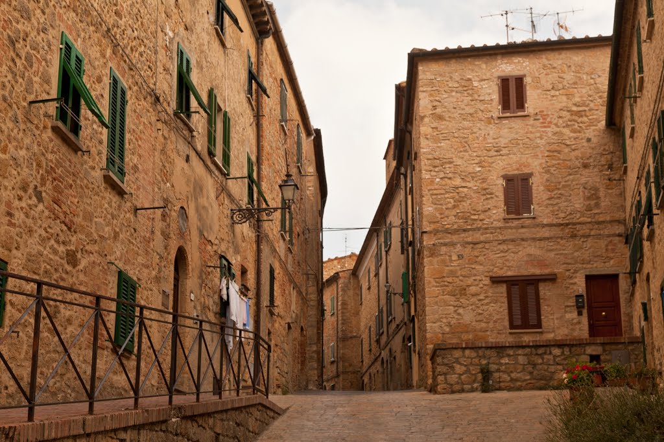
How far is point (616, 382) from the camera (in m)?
13.102
